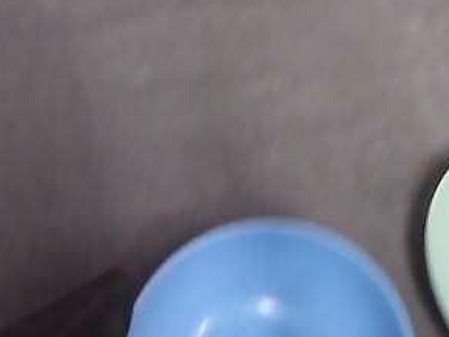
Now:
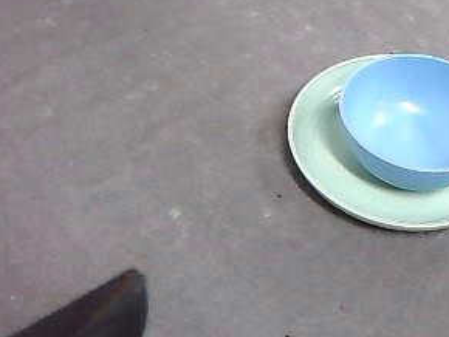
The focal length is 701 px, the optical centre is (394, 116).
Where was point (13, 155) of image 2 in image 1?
[81, 123]
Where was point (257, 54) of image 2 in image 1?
[407, 82]
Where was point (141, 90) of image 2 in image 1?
[260, 84]
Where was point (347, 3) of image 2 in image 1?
out of view
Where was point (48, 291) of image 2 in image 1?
out of view
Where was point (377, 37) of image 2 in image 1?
out of view
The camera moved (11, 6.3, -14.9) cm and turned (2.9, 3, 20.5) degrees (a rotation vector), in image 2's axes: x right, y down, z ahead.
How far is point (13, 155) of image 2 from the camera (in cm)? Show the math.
In image 1: (81, 123)
Lens distortion: small
Corrected for the turn = (81, 123) rotated by (-2.9, -3, -20.5) degrees = (64, 278)
Disparity in y = 278 - 155 = 123 px
Pixels from centre = 278 - 116 = 162 px
Depth = (focal length * move down - pixels from centre * move ahead) / disparity = (701 * 6.3 - 162 * (-14.9)) / 123 = (4416.3 - (-2413.8)) / 123 = 6830.1 / 123 = 55.5 cm
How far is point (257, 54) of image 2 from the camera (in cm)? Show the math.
In image 1: (407, 82)
Lens distortion: small
Corrected for the turn = (407, 82) rotated by (-2.9, -3, -20.5) degrees = (365, 121)
Disparity in x = 365 - 257 = 108 px
Pixels from centre = 365 - 394 = -29 px
Depth = (focal length * move right - pixels from centre * move ahead) / disparity = (701 * 11 - (-29) * (-14.9)) / 108 = (7711 - 432.1) / 108 = 7278.9 / 108 = 67.4 cm
